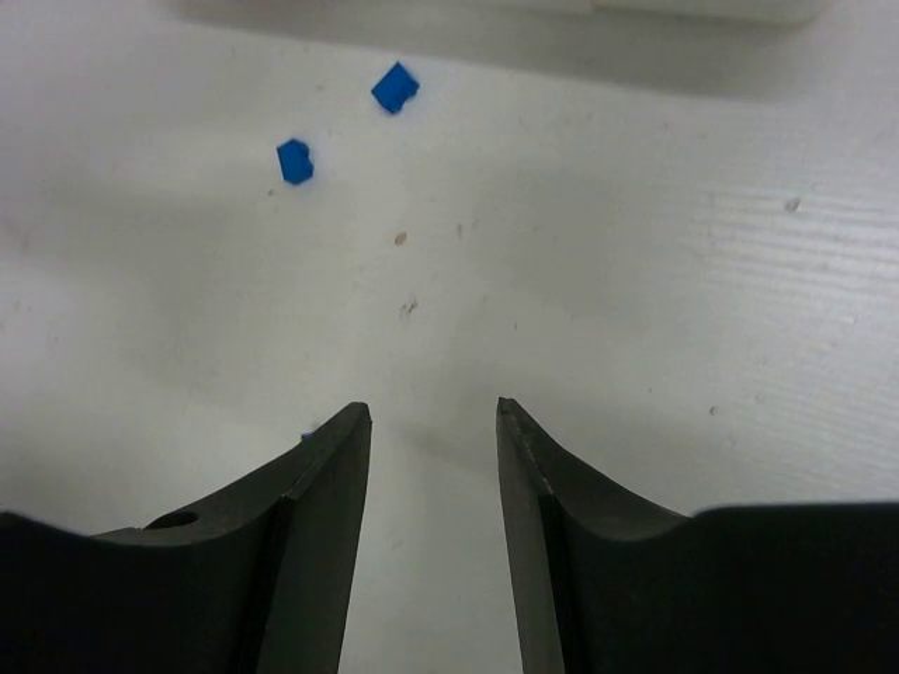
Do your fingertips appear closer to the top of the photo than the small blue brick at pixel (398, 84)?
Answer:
No.
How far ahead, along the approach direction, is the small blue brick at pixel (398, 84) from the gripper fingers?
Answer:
12.7 cm.
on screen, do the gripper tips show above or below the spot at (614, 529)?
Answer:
Above.
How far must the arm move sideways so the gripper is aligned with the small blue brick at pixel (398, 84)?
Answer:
Left 1.5 cm.
